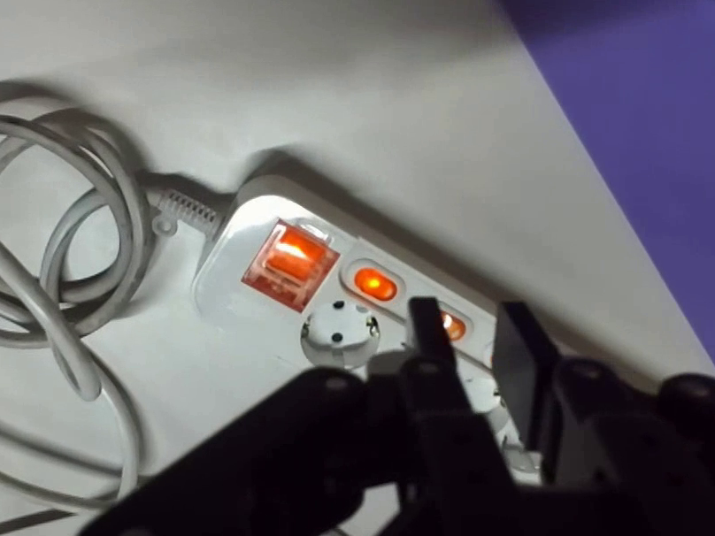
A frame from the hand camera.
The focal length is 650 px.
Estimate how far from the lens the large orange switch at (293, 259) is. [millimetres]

Looks like 293 millimetres.

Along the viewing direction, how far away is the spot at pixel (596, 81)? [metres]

It's roughly 0.320 metres from the lens.

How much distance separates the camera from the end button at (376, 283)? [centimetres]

Its depth is about 30.3 centimetres.

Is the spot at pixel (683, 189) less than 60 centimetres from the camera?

yep

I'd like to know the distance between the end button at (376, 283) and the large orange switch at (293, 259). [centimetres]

Just about 4.1 centimetres.

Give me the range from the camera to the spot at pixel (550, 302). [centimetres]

About 36.3 centimetres from the camera.

